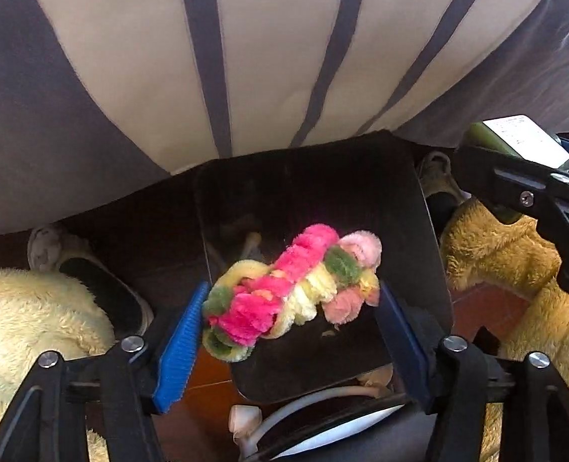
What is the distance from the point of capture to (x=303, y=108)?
0.510 ft

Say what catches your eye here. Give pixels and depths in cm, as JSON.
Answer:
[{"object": "black bin lid", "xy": [333, 203], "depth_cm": 24.0}]

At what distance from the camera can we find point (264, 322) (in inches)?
3.65

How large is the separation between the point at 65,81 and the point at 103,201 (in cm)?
14.7

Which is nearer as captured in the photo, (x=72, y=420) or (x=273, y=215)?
(x=72, y=420)

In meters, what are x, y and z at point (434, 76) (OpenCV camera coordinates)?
(0.085, -0.086, 0.144)

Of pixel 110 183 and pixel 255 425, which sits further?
pixel 255 425

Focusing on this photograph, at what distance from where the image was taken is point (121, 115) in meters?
0.11

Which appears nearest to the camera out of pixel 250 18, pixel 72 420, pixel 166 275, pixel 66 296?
pixel 72 420

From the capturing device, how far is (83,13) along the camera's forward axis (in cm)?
5.7

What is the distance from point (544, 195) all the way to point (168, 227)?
42.8 cm

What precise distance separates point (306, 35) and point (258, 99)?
4.3cm

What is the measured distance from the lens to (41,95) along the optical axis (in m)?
0.08

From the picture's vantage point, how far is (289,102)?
14.5 centimetres

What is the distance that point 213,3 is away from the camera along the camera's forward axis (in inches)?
2.85

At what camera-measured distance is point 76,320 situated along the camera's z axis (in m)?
0.22

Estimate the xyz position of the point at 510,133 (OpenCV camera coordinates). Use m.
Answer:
(0.092, -0.038, 0.096)

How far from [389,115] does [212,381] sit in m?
0.41
